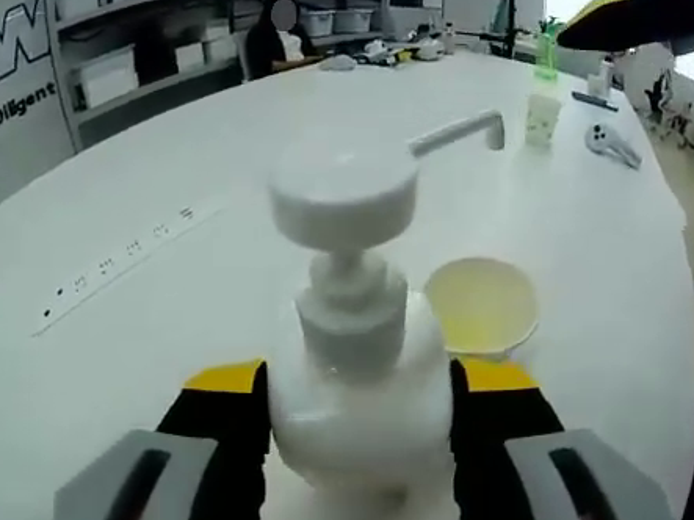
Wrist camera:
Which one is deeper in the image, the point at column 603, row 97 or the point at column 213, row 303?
The point at column 603, row 97
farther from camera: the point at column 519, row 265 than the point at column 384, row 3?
No
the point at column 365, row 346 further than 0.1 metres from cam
No
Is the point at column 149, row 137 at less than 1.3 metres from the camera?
Yes
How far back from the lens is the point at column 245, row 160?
0.529 metres
